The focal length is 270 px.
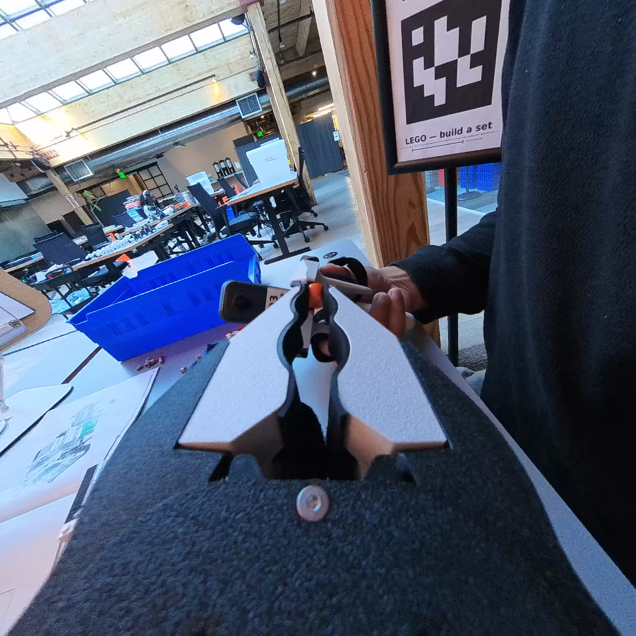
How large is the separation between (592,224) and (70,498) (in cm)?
43.4

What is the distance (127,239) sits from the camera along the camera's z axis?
322.6 centimetres

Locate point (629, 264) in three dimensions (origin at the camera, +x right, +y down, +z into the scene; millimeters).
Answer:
(143, -25, 122)

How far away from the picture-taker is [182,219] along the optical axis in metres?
4.085

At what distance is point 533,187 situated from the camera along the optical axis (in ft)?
0.527

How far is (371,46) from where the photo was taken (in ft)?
1.969

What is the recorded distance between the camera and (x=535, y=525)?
5.0cm

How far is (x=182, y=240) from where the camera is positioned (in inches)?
186.61

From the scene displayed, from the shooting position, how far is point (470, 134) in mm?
496

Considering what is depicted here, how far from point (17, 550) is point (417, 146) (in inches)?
30.96

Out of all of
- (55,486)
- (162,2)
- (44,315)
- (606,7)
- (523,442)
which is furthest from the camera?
(162,2)

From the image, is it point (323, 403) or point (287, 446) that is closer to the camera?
point (287, 446)

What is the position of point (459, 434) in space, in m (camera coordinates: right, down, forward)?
(0.035, 0.029, 0.066)

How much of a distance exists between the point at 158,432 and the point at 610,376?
20.3 centimetres

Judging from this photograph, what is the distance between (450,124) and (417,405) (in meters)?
0.623

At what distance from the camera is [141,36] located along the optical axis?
3.749 m

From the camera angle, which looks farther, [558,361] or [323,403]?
[323,403]

